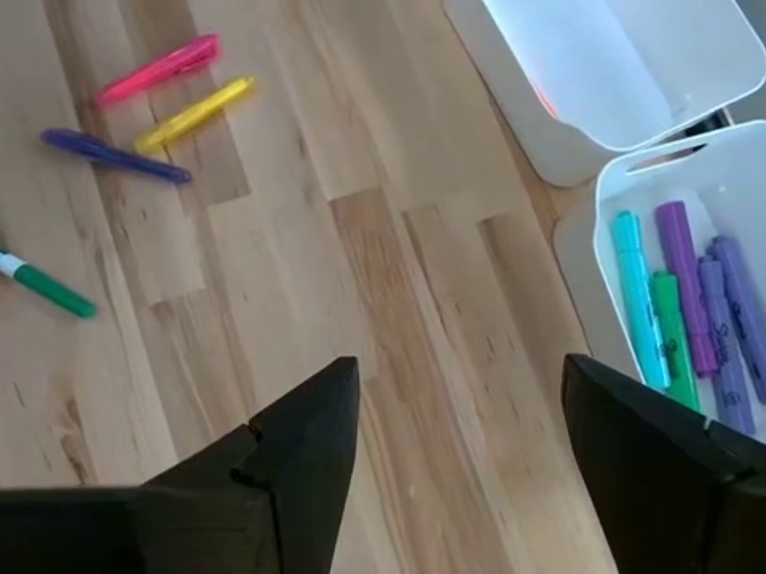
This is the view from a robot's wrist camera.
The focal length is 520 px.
Question: which way does the blue marker @ [643, 327] need to move to get to the yellow marker @ [201, 110]? left or right?
Answer: left

Question: In which horizontal direction in the image should the gripper be moved to line up with the green marker @ [45, 286]?
Answer: left

Question: Should the green marker @ [45, 286] go down or up in the frame in order to reach the yellow marker @ [201, 110]?
Answer: up

Question: To drag the yellow marker @ [201, 110] across to the blue marker @ [643, 327], does it go up or down in the image?
Answer: down

